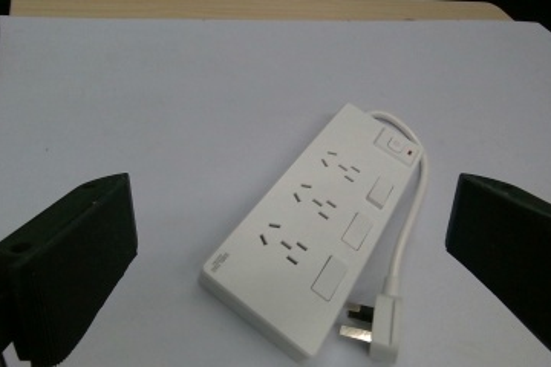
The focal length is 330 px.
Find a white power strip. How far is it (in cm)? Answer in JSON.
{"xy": [317, 227], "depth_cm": 23.8}
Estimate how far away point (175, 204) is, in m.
0.25
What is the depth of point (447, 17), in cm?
55.3
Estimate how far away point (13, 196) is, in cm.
23.1
